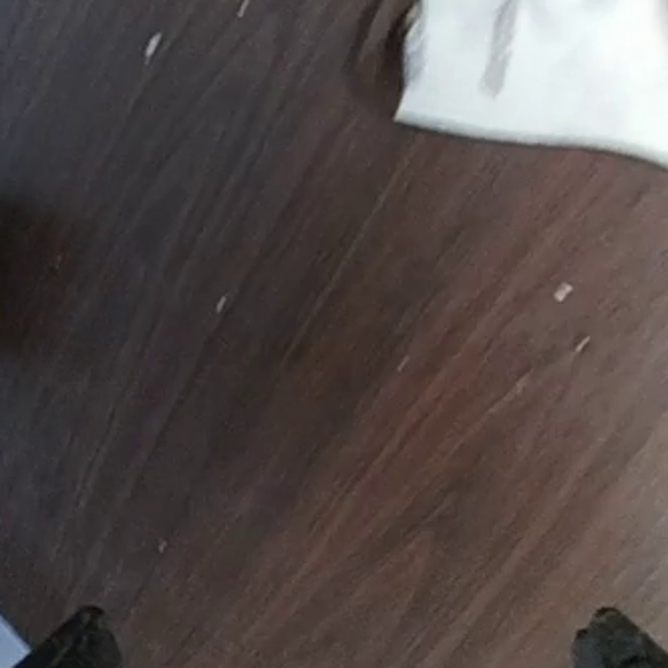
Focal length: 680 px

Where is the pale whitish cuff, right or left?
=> right
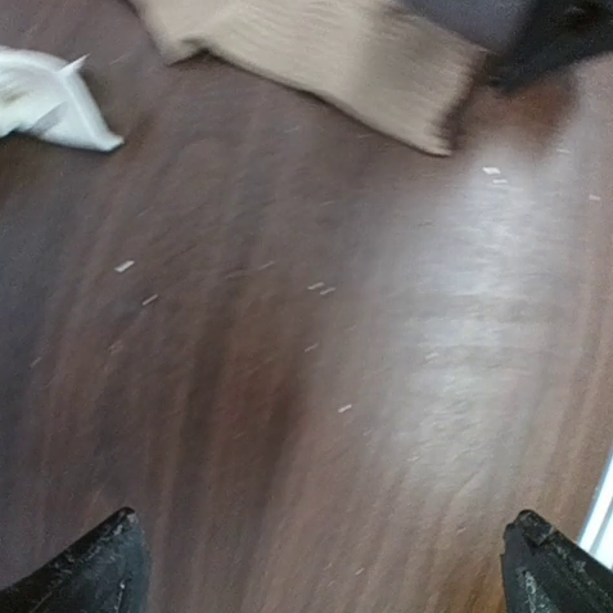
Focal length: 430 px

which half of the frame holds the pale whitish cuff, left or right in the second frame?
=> left
